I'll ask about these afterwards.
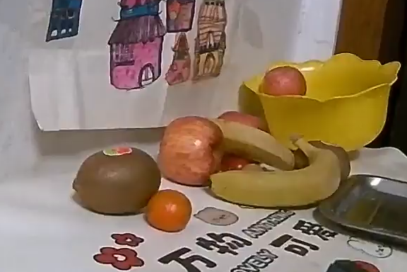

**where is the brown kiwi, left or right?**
left

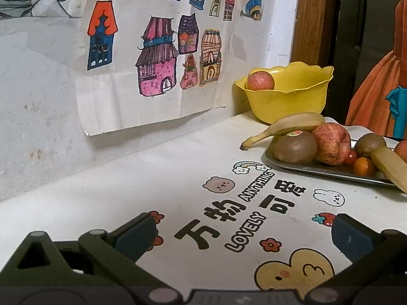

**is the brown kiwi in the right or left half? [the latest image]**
right

